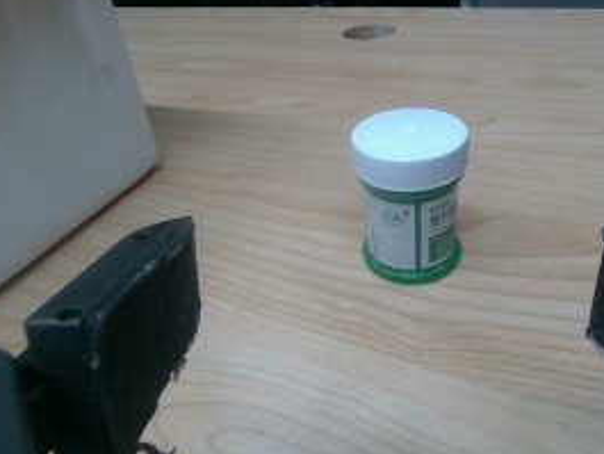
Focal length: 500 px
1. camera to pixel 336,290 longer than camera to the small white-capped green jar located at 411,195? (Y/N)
Y
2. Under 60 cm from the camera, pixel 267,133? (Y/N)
Y
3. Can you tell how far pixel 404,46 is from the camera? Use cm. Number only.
40.8
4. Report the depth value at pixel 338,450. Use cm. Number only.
13.7
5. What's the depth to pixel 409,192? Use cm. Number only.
16.1
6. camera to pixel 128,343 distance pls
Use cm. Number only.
7.2
